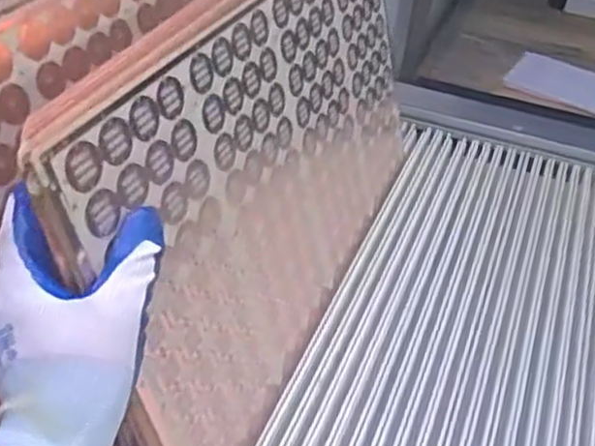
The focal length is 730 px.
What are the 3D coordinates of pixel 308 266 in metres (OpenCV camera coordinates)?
(0.010, 0.038, 0.639)

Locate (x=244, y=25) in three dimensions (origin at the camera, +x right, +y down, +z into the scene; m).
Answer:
(-0.038, -0.143, 0.524)

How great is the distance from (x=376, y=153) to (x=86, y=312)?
1.491 feet

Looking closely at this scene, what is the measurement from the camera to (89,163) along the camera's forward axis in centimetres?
39.9

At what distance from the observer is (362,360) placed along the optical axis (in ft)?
2.05

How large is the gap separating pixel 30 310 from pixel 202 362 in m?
0.15

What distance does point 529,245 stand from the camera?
0.75 metres

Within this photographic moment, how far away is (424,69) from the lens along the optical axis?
168.2 centimetres

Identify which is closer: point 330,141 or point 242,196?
point 242,196

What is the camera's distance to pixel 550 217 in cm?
79.1

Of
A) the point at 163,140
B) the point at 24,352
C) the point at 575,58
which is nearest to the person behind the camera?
the point at 24,352

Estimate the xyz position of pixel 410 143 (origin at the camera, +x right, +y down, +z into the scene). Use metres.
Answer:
(0.139, -0.097, 0.881)

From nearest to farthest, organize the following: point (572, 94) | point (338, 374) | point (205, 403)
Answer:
point (205, 403), point (338, 374), point (572, 94)

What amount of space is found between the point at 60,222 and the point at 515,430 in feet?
1.28

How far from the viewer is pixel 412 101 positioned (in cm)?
96.3

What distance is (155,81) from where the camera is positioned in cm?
44.1

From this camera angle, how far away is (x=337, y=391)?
0.60m

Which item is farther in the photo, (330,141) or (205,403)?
(330,141)

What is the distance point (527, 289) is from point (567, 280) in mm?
46

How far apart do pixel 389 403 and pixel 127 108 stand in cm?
32.4

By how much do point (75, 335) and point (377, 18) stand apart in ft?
1.61

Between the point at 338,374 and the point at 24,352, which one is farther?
the point at 338,374

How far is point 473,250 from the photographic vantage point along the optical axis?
0.74 meters
